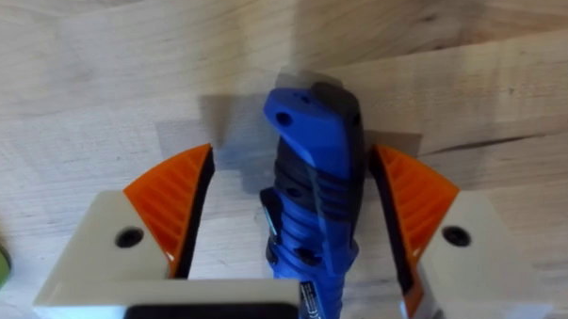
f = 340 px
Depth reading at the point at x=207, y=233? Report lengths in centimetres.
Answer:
23.5
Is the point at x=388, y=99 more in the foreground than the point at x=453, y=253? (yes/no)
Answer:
no
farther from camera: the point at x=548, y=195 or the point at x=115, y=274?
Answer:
point at x=548, y=195
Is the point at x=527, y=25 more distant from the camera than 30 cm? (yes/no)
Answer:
no
